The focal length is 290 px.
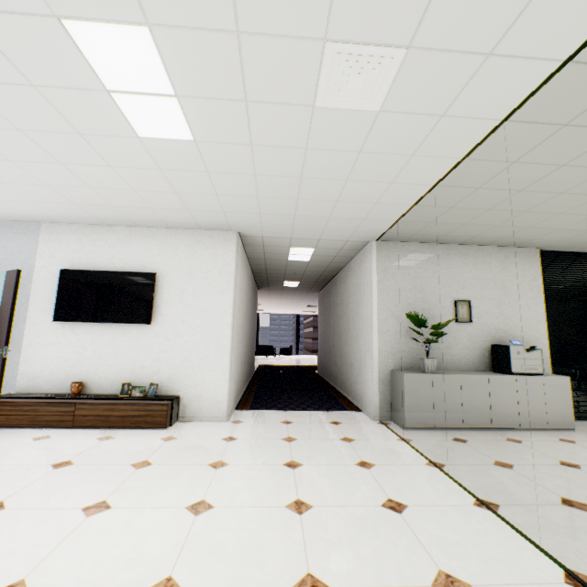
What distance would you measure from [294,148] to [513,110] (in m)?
1.70

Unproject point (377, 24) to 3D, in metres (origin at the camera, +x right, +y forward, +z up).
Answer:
(0.46, 1.62, 1.48)

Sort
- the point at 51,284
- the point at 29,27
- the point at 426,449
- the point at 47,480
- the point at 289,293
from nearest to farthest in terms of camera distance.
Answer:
the point at 29,27, the point at 47,480, the point at 426,449, the point at 51,284, the point at 289,293

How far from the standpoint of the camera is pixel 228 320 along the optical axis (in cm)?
466

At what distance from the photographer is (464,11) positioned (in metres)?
1.54

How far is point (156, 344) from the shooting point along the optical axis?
4.54 m

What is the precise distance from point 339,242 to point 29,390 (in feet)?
17.6

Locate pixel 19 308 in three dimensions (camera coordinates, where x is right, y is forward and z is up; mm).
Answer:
(-4187, 4488, -231)

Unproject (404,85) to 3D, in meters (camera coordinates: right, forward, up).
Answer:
(0.75, 2.00, 1.42)

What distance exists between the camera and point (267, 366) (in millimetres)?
12664

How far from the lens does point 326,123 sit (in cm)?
237

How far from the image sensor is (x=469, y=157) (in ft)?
9.05

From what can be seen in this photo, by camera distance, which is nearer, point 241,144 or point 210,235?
point 241,144

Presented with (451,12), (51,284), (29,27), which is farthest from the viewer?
(51,284)

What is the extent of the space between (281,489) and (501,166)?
3650mm

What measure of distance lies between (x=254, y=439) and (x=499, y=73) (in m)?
4.14

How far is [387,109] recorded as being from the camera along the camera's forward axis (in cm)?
221

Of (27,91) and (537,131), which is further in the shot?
(537,131)

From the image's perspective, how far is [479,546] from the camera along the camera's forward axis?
1.87 meters

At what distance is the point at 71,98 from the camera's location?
2.19 meters

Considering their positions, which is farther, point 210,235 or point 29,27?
point 210,235

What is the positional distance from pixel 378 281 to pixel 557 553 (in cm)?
371

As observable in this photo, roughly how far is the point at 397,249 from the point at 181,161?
3732 mm
